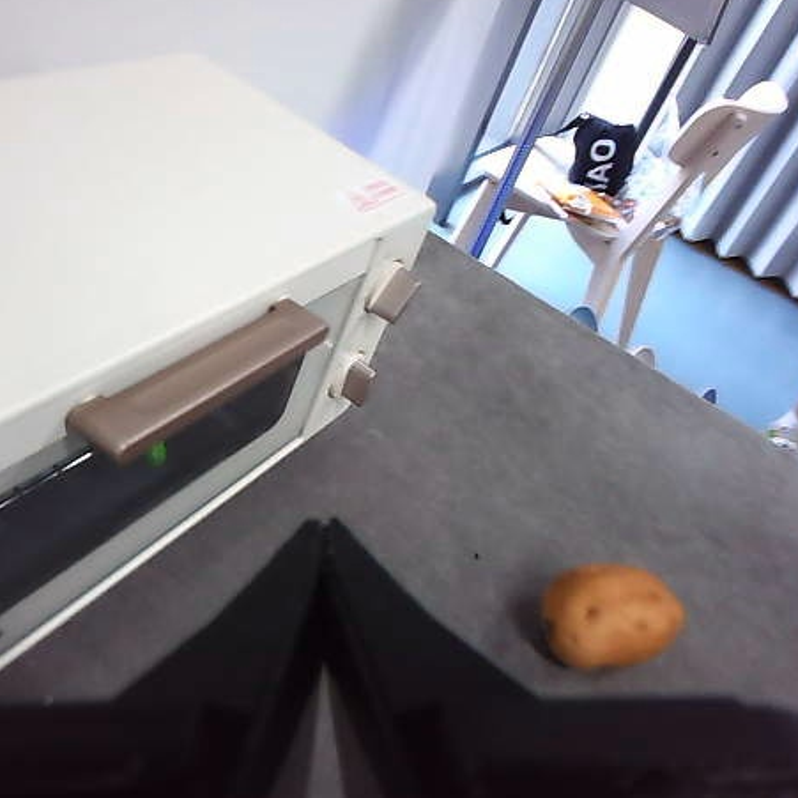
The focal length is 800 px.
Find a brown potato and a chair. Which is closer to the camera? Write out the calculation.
Brown potato: pixel (613, 614), depth ~ 48.6 cm
Chair: pixel (706, 138), depth ~ 160.7 cm
Depths: 48.6 < 160.7
Answer: brown potato
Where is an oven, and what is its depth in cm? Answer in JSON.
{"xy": [94, 296], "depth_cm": 32.7}
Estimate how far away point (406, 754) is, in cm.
6.7
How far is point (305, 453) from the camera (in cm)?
58.5
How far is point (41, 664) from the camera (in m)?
0.415
